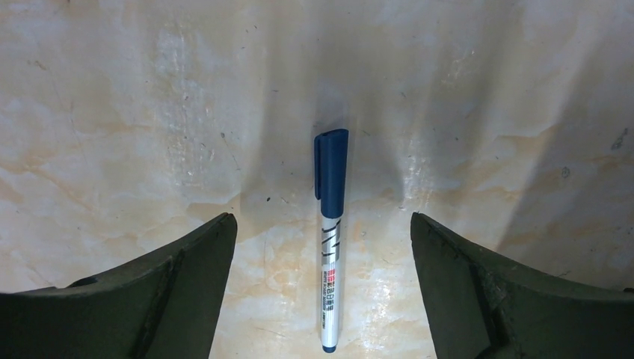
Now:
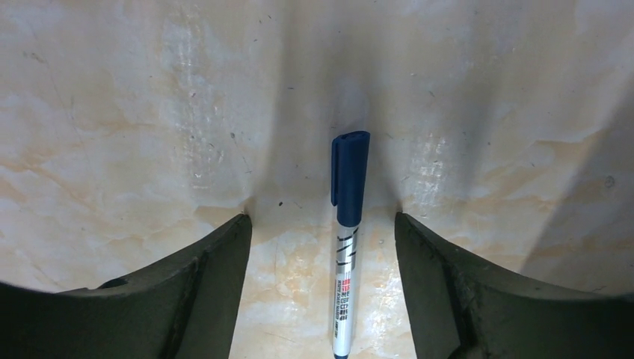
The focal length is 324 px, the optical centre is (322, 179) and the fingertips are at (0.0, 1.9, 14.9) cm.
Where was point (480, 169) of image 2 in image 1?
[450, 163]
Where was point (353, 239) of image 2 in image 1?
[336, 231]
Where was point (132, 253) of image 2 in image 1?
[126, 251]
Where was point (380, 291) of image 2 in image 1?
[364, 282]
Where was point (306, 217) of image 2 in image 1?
[292, 212]
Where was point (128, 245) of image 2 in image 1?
[123, 243]
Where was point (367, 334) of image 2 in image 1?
[353, 326]
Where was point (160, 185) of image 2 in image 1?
[154, 183]
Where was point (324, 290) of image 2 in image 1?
[311, 283]
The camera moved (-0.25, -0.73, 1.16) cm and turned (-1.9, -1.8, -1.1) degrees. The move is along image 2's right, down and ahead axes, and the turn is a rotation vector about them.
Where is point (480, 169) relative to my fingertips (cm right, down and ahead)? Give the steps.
Same point in image 1: (450, 163)
Lens distortion: small
Corrected for the turn = (450, 163) rotated by (1.9, 1.8, 1.1) degrees = (463, 155)
Disparity in x = 463 − 480 = -17 px
Pixels from centre = 463 − 322 = 141 px
Depth = (focal length × move right − pixels from centre × move ahead) ÷ disparity = (324 × (-0.25) − 141 × 1.16) ÷ (-17) = (-81 − 163.56) ÷ (-17) = -244.56 ÷ (-17) = 14.4 cm
Right of the camera = (x − centre x) × depth ÷ focal length = (480 − 322) × 14.4 ÷ 324 = 7.0 cm
Down from the camera = (y − centre y) × depth ÷ focal length = (169 − 179) × 14.4 ÷ 324 = -0.4 cm
Offset = (right, down, depth) − fingertips = (7.0, -0.4, 14.4) − (0.0, 1.9, 14.9) = (7.0, -2.3, -0.5) cm
If I closed now, would that point be between the fingertips? no
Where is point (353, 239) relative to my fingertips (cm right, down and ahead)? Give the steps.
Same point in image 1: (336, 231)
Lens distortion: small
Corrected for the turn = (336, 231) rotated by (1.9, 1.8, 1.1) degrees = (345, 220)
Disparity in y = 220 − 239 = -19 px
Pixels from centre = 220 − 179 = 41 px
Depth = (focal length × move down − pixels from centre × move ahead) ÷ disparity = (324 × (-0.73) − 41 × 1.16) ÷ (-19) = (-236.52 − 47.56) ÷ (-19) = -284.08 ÷ (-19) = 15.0 cm
Right of the camera = (x − centre x) × depth ÷ focal length = (353 − 322) × 15.0 ÷ 324 = 1.4 cm
Down from the camera = (y − centre y) × depth ÷ focal length = (239 − 179) × 15.0 ÷ 324 = 2.8 cm
Offset = (right, down, depth) − fingertips = (1.4, 2.8, 15.0) − (0.0, 1.9, 14.9) = (1.4, 0.9, 0.1) cm
If I closed now, would that point be between the fingertips? yes
